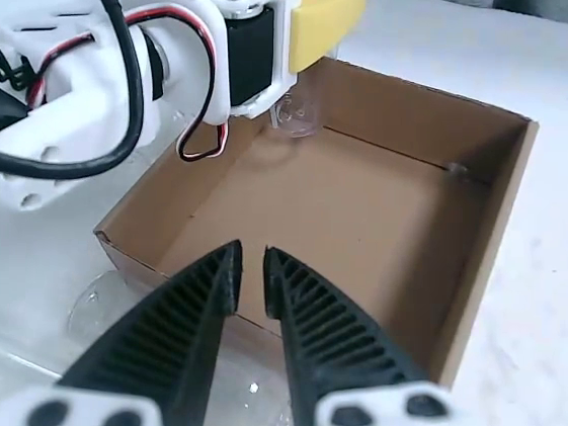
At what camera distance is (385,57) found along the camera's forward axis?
369 millimetres

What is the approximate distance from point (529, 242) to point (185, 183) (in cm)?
19.3

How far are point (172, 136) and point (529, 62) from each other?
278 mm

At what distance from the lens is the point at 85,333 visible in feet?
0.753

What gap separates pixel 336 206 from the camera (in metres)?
0.274

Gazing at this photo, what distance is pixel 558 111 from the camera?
32.1 cm

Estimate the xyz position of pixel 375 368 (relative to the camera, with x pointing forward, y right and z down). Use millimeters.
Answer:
(89, 18, 30)

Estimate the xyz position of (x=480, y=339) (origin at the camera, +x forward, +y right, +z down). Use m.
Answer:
(0.223, 0.094, 0.061)

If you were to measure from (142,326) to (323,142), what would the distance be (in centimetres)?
22.7

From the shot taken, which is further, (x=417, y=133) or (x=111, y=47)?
(x=417, y=133)

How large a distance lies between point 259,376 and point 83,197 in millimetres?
161

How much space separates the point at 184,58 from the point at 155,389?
10.7 centimetres

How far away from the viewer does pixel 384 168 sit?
0.291 m

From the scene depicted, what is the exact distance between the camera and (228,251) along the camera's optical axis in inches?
5.27

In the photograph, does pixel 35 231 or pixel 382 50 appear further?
pixel 382 50

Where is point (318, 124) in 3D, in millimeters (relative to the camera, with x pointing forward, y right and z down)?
(306, 23, -59)

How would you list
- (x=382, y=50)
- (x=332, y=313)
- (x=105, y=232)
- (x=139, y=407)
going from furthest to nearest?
(x=382, y=50)
(x=105, y=232)
(x=332, y=313)
(x=139, y=407)

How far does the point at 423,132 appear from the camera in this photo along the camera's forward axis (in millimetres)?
271

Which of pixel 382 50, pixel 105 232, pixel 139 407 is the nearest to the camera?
pixel 139 407

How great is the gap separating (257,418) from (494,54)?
0.324m

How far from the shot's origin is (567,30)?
38.0cm

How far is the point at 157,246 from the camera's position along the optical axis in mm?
249
